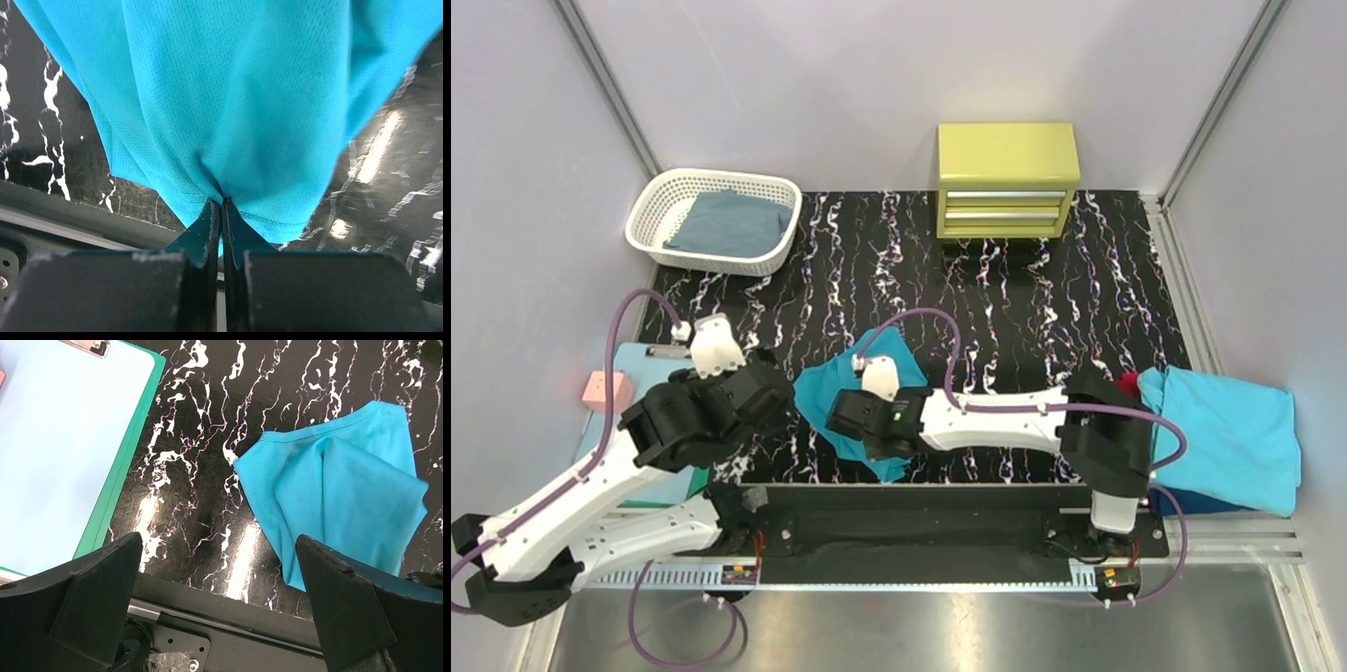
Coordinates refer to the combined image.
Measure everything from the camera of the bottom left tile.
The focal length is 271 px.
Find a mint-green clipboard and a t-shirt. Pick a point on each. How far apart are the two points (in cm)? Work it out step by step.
Mint-green clipboard: at (62, 457), depth ~ 32.9 cm
T-shirt: at (340, 495), depth ~ 29.9 cm
Gap across the image ~ 33.1 cm
Depth gap = 32.9 - 29.9 = 3.0 cm
Total distance = sqrt(gap across the image**2 + depth gap**2) = sqrt(33.1**2 + 3.0**2) = 33.2 cm
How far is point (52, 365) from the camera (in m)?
0.330
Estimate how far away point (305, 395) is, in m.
0.363
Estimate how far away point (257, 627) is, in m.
0.354
